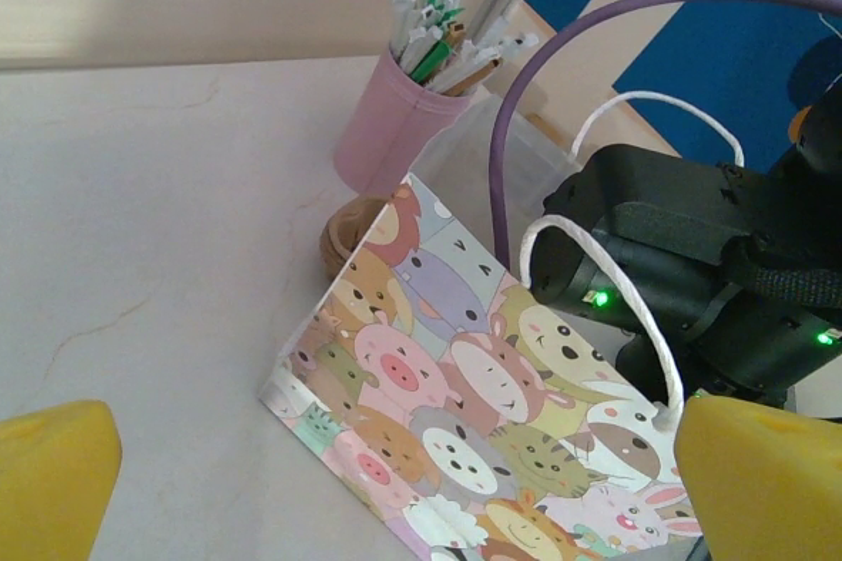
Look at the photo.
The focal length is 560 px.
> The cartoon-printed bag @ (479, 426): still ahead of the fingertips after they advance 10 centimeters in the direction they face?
yes
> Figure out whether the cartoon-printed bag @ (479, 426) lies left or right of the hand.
right
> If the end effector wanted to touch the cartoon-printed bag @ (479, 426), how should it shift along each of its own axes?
right 4.7 centimeters, down 15.7 centimeters, forward 15.1 centimeters
